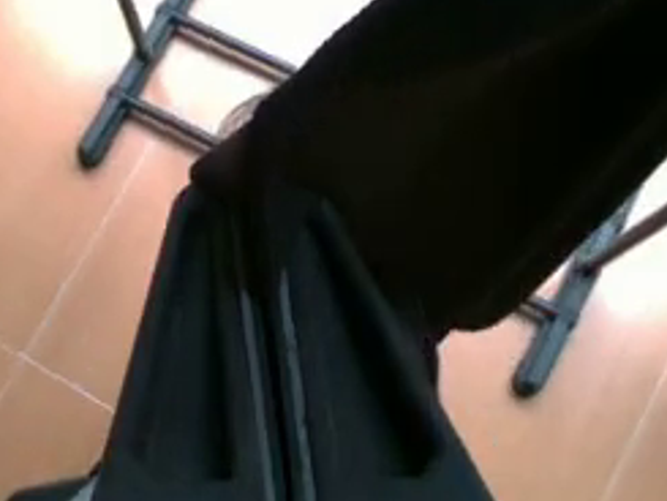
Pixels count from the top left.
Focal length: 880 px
1. How far from the surface at 156,183 is the surface at 532,398? In cm, please. Tell me briefly.
Looks like 63 centimeters.
2. How far is the surface at 9,398 to the surface at 543,352? In cm, please. Tell me briefly.
approx 77 centimeters
3. Report the depth value at the surface at 53,273. In cm, please. Tell me briefly.
About 130 centimeters.
4. Not the pixel distance, the real one: how far is the surface at 55,309 from the surface at 53,273? In cm, please. Tell me briefly.
Best guess: 6 centimeters.
5. How far into the scene is the surface at 9,398, counting from the camera? In cm, please. Answer in a sentence.
It's roughly 126 centimeters from the lens.
6. Along the viewing direction, how far away is the surface at 532,398? In cm, please. Tell me briefly.
Somewhere near 130 centimeters.
7. How far is the surface at 28,494 from me, looking through this camera? In cm, please. Tell me briefly.
101 centimeters or so.
8. Depth of the surface at 156,183 from the viewer? In cm, please. Tell me briefly.
Depth: 134 centimeters.
